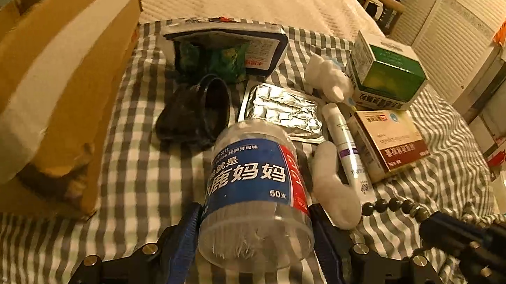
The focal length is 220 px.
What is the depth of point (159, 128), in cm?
16.9
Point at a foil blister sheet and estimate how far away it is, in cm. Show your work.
Position in the image: (280, 108)
Endpoints: (244, 97), (322, 125)
Size in pixels = sqrt((322 - 244)**2 + (125 - 97)**2) = 83 px
Real size ~ 8.6 cm
Depth = focal length * real size / size in pixels = 220 * 8.6 / 83 = 22.8 cm
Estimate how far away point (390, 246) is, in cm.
15.7
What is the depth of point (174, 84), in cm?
20.8
